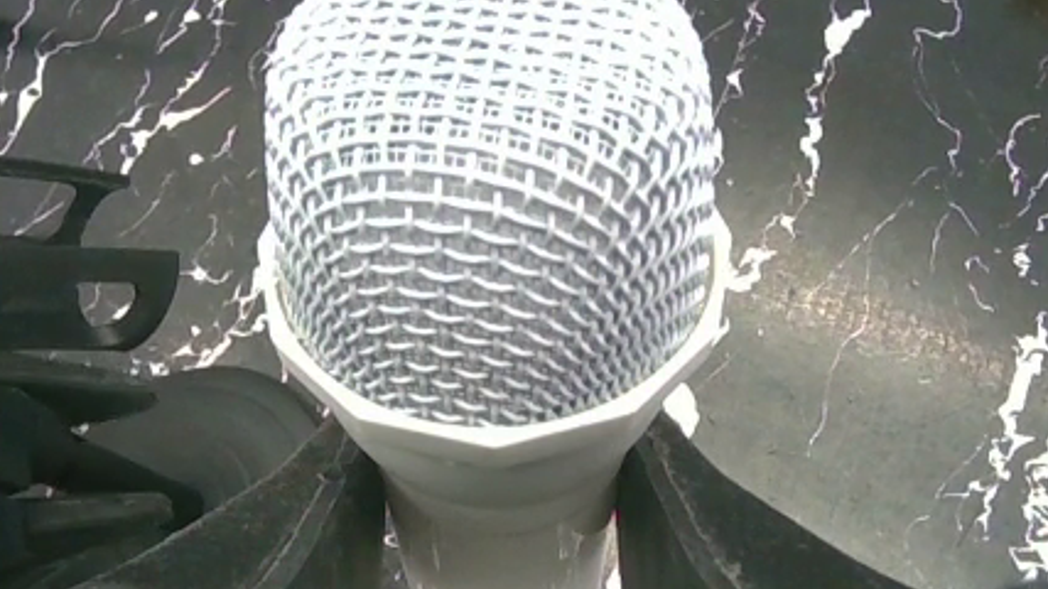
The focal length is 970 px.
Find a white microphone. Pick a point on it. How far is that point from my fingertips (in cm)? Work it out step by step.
Where the fingertips would meet: pixel (504, 422), depth: about 14.9 cm
White microphone: pixel (494, 249), depth: about 8.0 cm
Ahead = object depth - fingertip depth = 8.0 - 14.9 = -6.9 cm
Right of the fingertips: about 0.0 cm
Down from the fingertips: about -2.3 cm
Distance = sqrt(ahead^2 + right^2 + down^2) = sqrt((-6.9)^2 + 0.0^2 + (-2.3)^2) = 7.3 cm
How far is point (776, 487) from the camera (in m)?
0.342
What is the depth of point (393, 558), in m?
0.348
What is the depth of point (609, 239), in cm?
8.1
